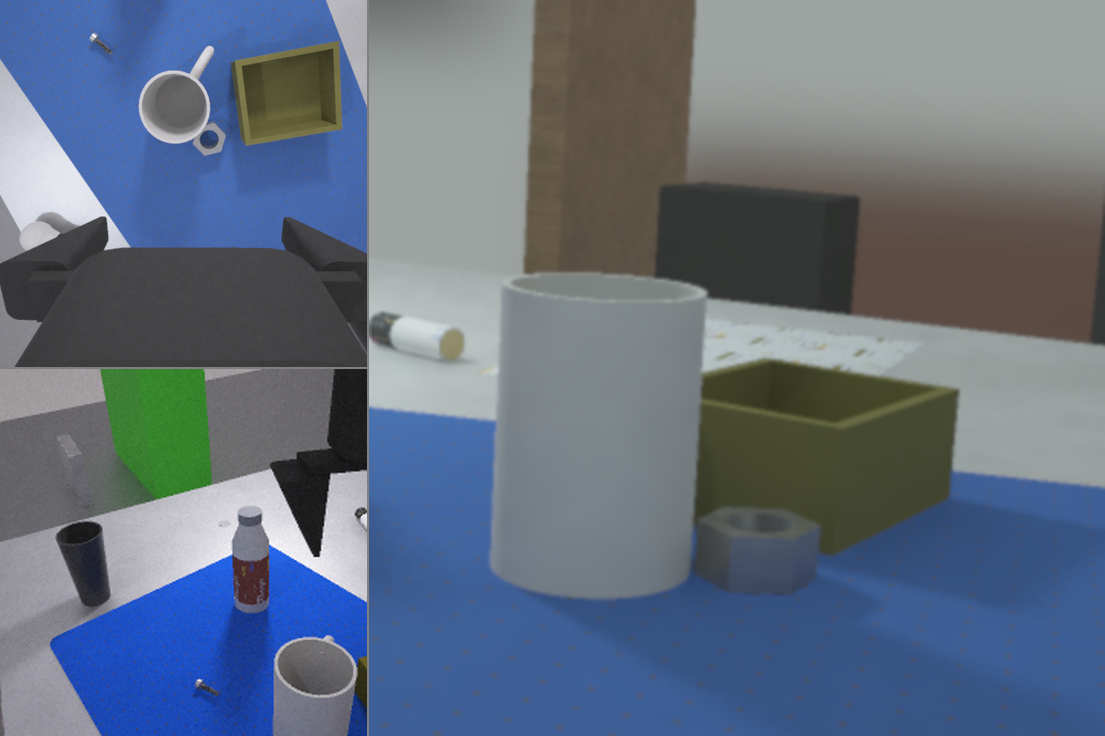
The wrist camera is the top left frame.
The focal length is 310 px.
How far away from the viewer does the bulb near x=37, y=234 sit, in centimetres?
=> 43.8
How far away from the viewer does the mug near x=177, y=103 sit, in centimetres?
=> 40.6
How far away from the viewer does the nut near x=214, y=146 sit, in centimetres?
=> 40.7
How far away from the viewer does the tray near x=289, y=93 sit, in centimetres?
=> 39.5
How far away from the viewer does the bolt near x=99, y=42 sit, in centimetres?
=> 38.5
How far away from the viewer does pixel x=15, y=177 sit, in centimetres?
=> 45.5
